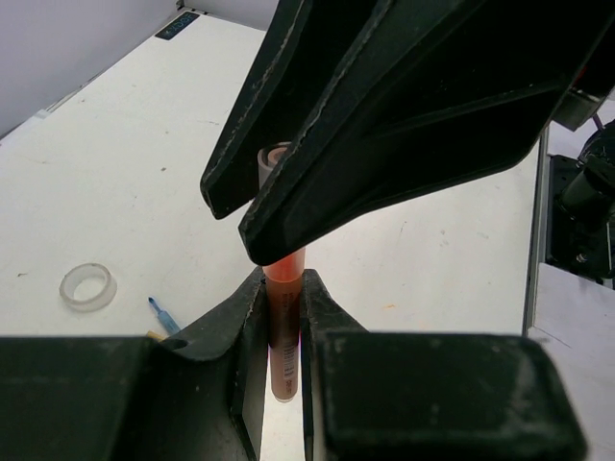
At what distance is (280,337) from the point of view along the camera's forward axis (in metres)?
0.131

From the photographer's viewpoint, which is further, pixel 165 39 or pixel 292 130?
pixel 165 39

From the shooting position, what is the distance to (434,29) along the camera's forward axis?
0.061m

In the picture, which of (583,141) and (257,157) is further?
(583,141)

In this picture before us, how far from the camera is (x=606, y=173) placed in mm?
413

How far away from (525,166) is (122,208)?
0.564m

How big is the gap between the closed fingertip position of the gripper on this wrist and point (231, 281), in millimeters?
285

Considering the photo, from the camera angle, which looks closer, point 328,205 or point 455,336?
point 455,336

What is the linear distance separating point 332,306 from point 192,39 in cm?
73.5

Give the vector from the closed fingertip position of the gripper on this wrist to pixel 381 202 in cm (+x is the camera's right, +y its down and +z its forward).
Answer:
(2.6, -2.5, -5.3)

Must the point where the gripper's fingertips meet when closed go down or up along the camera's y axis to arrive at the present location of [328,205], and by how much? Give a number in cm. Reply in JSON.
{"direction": "up", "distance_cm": 2.3}

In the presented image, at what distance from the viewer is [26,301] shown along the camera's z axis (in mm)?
397

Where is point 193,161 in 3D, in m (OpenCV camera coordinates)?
(-0.148, -0.100, 0.522)

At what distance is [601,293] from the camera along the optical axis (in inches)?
17.26

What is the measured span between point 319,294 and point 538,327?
0.401 meters

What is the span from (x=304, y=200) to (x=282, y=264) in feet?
0.121

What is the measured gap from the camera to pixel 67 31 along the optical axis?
0.585 meters

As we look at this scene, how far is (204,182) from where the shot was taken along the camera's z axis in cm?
9.1

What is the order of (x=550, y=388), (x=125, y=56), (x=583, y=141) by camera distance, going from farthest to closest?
(x=125, y=56) → (x=583, y=141) → (x=550, y=388)

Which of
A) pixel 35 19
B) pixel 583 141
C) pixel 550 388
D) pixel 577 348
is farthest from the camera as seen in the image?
pixel 583 141

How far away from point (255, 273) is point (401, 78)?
90 millimetres

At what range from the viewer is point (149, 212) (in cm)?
47.0

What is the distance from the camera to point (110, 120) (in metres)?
0.560

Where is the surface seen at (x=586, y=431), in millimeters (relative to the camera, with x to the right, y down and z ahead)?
(269, 185, 351)

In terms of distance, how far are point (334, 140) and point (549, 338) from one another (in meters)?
0.442

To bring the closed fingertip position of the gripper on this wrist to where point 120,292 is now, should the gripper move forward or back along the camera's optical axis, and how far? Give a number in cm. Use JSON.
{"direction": "forward", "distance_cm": 25.9}

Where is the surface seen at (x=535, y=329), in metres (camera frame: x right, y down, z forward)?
(0.257, 0.105, 0.407)
